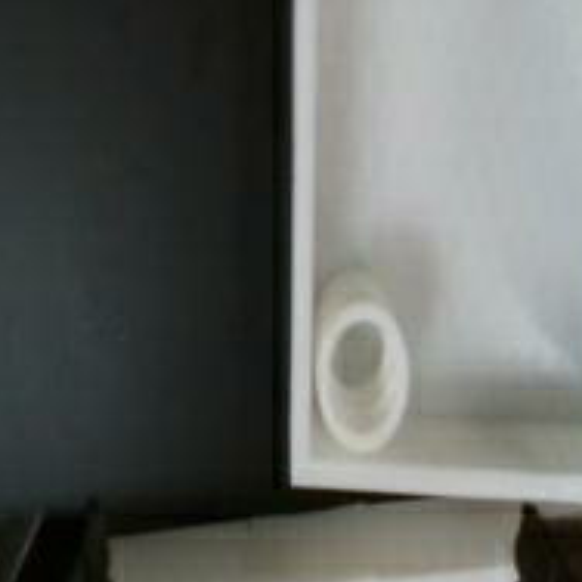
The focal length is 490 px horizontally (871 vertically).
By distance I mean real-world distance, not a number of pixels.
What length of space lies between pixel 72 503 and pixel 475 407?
17.8cm

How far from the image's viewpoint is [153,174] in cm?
19.3

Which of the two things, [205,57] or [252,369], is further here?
[252,369]

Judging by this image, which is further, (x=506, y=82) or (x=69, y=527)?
(x=506, y=82)

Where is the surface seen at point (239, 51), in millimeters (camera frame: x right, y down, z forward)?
(-19, -51, 185)

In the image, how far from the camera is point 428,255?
0.644 ft

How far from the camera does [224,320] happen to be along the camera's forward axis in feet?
0.67

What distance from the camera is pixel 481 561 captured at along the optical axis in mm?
194

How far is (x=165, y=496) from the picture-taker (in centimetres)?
21.9

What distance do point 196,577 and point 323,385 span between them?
0.243 ft

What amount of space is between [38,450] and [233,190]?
0.11 m

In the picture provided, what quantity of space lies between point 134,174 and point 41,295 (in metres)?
0.05

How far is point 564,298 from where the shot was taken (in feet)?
0.66

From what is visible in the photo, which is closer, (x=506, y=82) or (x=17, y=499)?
(x=506, y=82)

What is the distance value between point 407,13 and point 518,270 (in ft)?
0.24

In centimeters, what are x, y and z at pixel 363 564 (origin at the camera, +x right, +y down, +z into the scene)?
(2.9, 6.2, 19.9)

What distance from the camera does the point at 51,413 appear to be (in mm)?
211

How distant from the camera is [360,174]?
0.19 metres

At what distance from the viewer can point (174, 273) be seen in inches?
7.89

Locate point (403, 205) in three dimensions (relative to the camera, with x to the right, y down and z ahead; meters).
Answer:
(0.044, -0.019, 0.193)

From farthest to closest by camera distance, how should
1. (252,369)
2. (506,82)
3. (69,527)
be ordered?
(252,369) → (506,82) → (69,527)

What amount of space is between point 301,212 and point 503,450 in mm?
98

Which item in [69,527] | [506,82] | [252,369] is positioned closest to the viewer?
[69,527]
